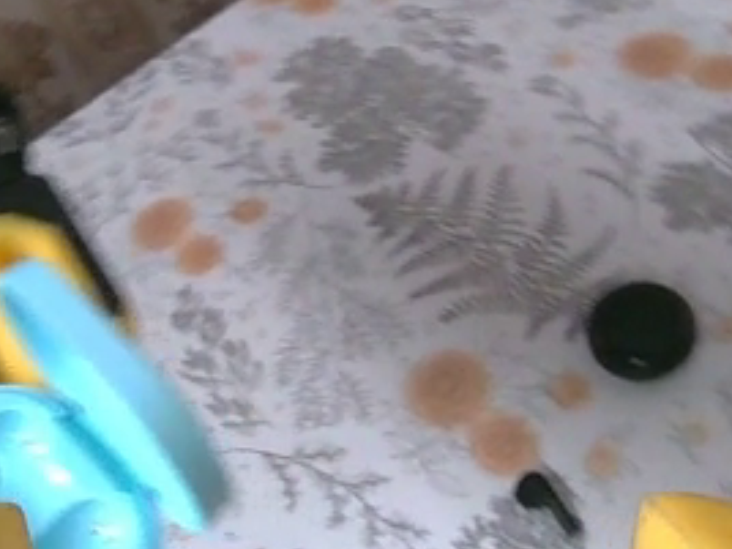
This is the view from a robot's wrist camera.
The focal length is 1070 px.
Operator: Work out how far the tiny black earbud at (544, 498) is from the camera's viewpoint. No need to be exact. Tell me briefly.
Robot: Approximately 0.47 meters.
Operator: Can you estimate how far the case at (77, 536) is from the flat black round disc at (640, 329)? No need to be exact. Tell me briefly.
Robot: 0.34 meters
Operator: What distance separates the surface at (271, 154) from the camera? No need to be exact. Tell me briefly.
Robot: 0.65 meters or so.
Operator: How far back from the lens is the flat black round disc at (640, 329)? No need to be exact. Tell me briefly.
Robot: Looks like 0.49 meters.
